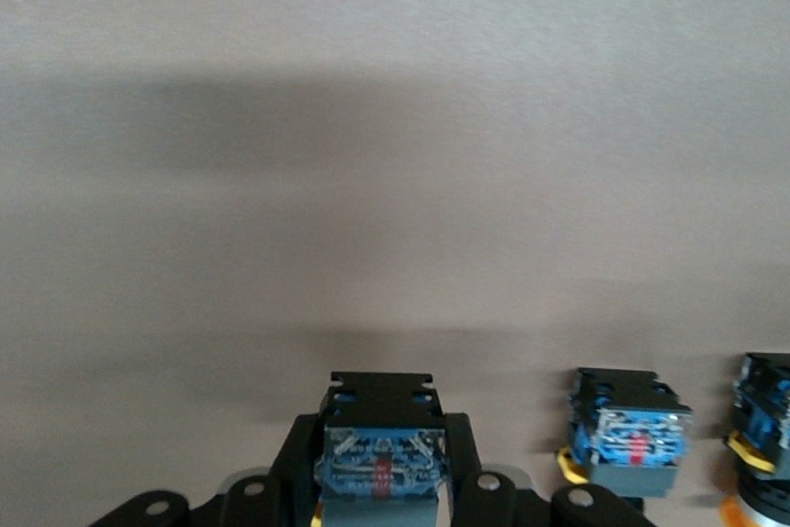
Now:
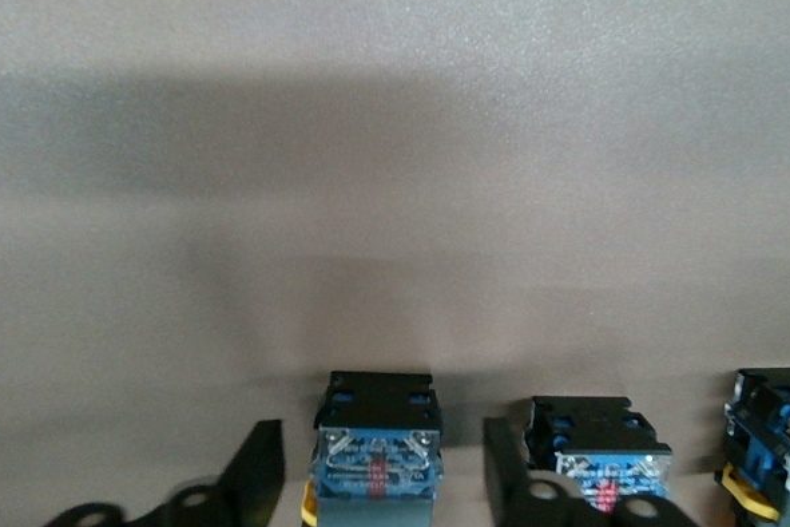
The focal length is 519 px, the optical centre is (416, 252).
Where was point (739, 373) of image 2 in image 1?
[747, 357]
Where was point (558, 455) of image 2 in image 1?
[600, 411]
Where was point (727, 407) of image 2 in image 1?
[736, 384]
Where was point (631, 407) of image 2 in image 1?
[658, 379]
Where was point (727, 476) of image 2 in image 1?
[733, 439]
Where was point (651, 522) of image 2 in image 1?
on the gripper
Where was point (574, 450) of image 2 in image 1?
[615, 406]
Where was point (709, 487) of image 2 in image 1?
[718, 449]
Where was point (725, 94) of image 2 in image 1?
[746, 133]
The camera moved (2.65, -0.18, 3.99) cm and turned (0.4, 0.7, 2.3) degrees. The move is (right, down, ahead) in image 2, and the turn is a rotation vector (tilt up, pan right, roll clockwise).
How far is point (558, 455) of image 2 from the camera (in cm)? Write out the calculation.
In image 1: (600, 411)
Lens distortion: small
Without the rotation = (600, 411) rotated by (-0.4, -0.7, -2.3) degrees = (600, 407)
Disparity in y = 407 − 455 = -48 px
Pixels from centre = 407 − 252 = 155 px
Depth = (focal length × move down − pixels from centre × move ahead) ÷ disparity = (519 × (-0.18) − 155 × 3.99) ÷ (-48) = (-93.42 − 618.45) ÷ (-48) = -711.87 ÷ (-48) = 14.8 cm
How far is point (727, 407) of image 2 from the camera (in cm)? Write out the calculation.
In image 1: (736, 384)
Lens distortion: small
Without the rotation = (736, 384) rotated by (-0.4, -0.7, -2.3) degrees = (733, 374)
Disparity in y = 374 − 407 = -33 px
Pixels from centre = 374 − 252 = 122 px
Depth = (focal length × move down − pixels from centre × move ahead) ÷ disparity = (519 × (-0.18) − 122 × 3.99) ÷ (-33) = (-93.42 − 486.78) ÷ (-33) = -580.2 ÷ (-33) = 17.6 cm
